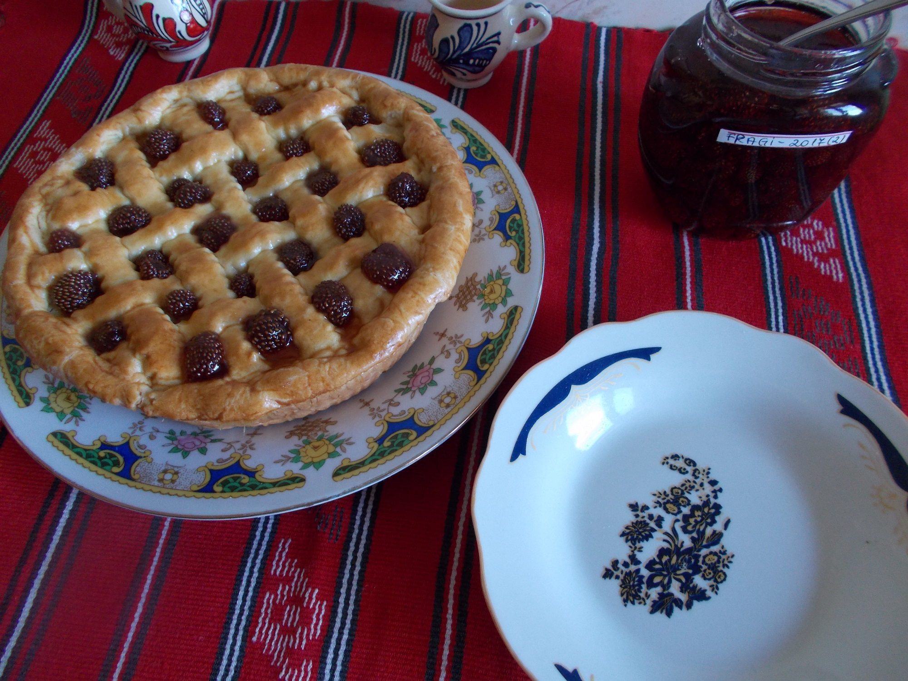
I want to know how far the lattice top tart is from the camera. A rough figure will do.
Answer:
~34 centimeters
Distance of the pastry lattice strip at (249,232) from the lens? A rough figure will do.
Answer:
~34 centimeters
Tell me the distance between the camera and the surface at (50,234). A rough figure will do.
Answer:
~34 centimeters
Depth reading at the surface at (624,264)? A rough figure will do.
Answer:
~38 centimeters
